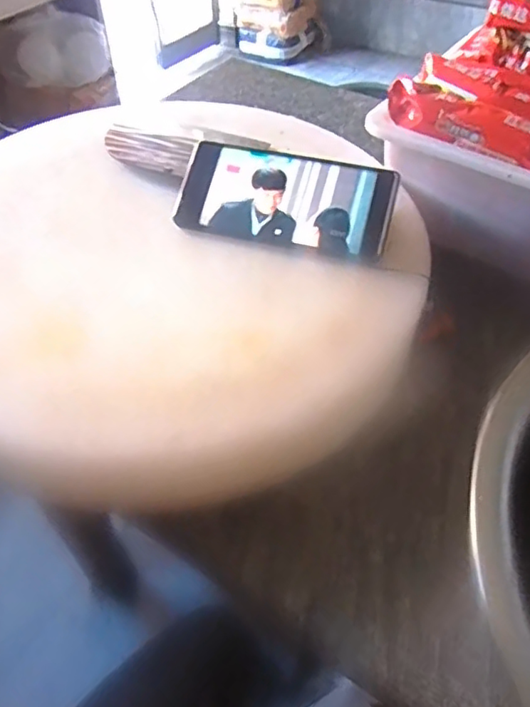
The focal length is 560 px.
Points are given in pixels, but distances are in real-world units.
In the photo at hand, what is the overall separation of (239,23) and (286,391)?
264.0cm

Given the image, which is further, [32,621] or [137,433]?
[32,621]

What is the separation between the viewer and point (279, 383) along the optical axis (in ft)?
1.14

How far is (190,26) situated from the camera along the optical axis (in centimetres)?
239.3

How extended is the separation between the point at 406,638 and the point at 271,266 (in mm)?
250

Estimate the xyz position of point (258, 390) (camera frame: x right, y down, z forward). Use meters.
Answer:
(-0.004, 0.022, 0.343)

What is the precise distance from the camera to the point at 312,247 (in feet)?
1.36

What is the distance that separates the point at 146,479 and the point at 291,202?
230mm

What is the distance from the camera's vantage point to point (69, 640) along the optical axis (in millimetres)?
976

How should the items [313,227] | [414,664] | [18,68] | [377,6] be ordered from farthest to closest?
[377,6] → [18,68] → [313,227] → [414,664]

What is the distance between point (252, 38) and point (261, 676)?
8.415ft

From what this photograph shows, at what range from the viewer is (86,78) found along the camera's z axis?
4.792 ft

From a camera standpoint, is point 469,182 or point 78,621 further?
point 78,621

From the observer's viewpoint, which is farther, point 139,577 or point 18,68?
point 18,68

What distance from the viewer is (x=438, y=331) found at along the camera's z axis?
0.45 meters

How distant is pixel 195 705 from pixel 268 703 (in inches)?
2.67

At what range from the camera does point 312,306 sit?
0.38 meters

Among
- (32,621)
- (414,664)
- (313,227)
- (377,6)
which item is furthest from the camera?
(377,6)

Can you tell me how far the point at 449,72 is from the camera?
1.552 feet

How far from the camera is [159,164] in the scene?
475mm

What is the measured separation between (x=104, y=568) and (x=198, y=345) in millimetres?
809

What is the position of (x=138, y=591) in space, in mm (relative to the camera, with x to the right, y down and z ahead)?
(-225, 422, 998)

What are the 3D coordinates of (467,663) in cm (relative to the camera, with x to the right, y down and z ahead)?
(10.9, 16.6, 30.1)
